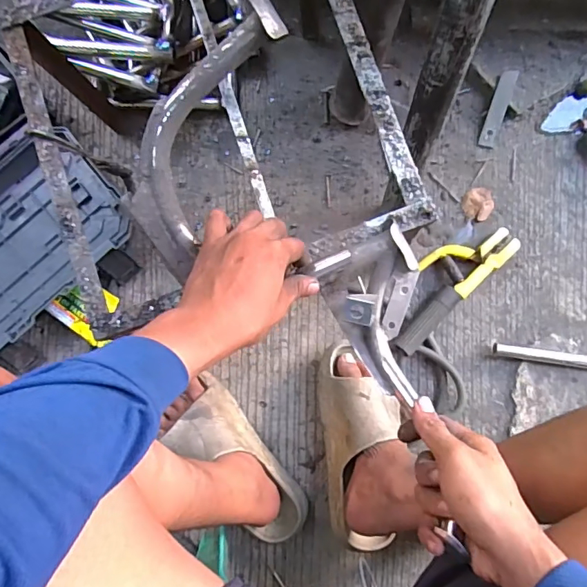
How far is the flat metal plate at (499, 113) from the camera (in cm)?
76.8
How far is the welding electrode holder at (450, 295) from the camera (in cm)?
74.3
